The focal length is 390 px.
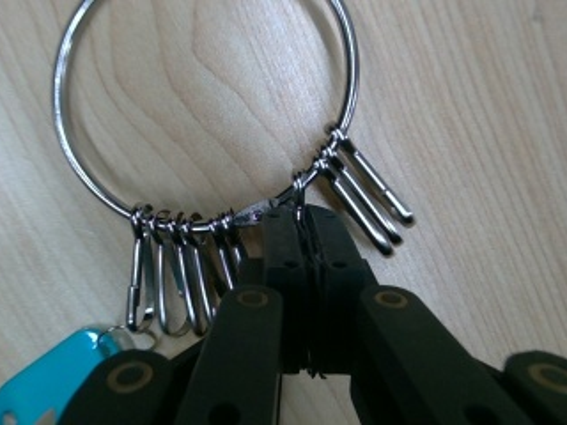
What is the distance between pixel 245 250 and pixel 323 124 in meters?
0.047

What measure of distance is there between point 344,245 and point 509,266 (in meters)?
0.071

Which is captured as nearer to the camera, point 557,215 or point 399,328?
point 399,328

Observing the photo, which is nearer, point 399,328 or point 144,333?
point 399,328

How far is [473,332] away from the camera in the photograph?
126 millimetres

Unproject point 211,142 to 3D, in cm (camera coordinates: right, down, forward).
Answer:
(-2.2, -2.1, 11.6)

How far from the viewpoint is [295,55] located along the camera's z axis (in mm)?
115

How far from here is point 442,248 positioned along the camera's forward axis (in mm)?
123

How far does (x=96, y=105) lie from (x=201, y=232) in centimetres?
5.0

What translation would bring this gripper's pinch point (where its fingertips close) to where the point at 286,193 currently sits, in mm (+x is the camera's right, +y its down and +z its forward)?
(-3, -14, 5)

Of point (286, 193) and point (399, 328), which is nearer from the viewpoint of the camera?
point (399, 328)

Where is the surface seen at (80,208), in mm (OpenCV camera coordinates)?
(-62, -1, 115)

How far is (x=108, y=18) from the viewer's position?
11.1 centimetres

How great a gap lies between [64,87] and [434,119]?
11.2 cm

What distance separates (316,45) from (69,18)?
0.073 m

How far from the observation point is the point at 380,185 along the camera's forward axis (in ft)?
0.387

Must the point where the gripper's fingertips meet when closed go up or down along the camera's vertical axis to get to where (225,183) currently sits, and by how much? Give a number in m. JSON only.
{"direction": "up", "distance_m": 0.017}

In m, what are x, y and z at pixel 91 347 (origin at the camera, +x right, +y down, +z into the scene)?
(-0.059, 0.042, 0.115)

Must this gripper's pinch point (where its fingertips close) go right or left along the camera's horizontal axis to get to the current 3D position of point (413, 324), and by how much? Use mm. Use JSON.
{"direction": "right", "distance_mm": 19}

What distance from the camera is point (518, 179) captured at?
4.83 inches

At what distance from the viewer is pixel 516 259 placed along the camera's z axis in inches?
4.91

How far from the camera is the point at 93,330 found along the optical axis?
0.384ft

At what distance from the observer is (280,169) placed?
0.118m

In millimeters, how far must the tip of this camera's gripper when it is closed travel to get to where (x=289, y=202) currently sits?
13
